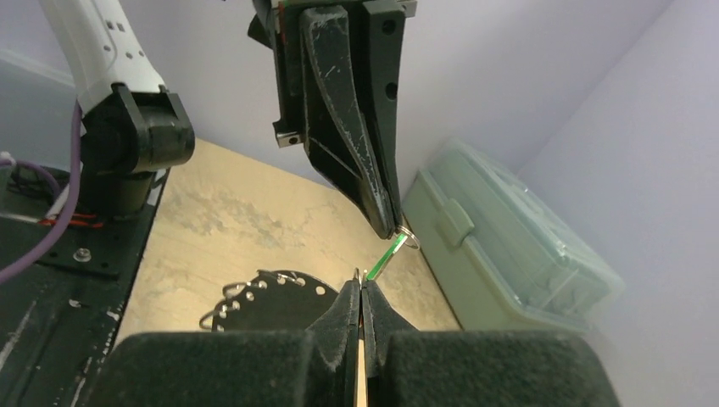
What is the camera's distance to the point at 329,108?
19.4cm

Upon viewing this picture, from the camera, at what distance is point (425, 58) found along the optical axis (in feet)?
2.33

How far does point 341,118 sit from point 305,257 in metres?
0.39

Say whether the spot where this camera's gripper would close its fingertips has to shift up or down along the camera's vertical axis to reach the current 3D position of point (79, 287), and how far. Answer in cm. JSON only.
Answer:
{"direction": "down", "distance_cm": 4.5}

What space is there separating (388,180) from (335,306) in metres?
0.11

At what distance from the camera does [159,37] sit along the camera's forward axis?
57.7 cm

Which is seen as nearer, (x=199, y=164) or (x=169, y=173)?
(x=169, y=173)

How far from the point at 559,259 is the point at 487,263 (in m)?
0.12

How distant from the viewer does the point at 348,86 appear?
192 mm

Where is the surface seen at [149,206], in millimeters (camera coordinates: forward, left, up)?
(452, 268, 3)

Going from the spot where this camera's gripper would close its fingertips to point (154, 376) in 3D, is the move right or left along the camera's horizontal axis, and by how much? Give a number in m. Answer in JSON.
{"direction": "left", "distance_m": 0.016}

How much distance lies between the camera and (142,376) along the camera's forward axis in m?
0.03

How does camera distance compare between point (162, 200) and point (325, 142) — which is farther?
point (162, 200)

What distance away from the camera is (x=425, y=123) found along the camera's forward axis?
792 millimetres

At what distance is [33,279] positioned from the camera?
0.31 metres

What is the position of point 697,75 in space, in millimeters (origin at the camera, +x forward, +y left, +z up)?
(680, -619, 248)

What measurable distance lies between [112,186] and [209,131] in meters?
0.34

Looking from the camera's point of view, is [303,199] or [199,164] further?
[303,199]

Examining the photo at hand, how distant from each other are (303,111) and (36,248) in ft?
0.75

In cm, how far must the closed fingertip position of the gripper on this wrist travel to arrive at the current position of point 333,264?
43.4

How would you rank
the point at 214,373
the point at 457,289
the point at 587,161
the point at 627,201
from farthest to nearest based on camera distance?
the point at 587,161
the point at 627,201
the point at 457,289
the point at 214,373

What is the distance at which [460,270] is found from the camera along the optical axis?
0.65 m

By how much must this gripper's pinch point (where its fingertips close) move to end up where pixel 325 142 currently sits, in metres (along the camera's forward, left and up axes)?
(0.077, 0.023, 0.066)

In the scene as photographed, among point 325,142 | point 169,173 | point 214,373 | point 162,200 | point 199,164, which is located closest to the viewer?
point 214,373

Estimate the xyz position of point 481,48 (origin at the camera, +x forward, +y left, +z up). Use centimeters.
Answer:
(72.6, -22.8, 31.7)

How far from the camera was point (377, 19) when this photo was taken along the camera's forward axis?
182 mm

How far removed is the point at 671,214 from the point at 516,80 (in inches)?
15.17
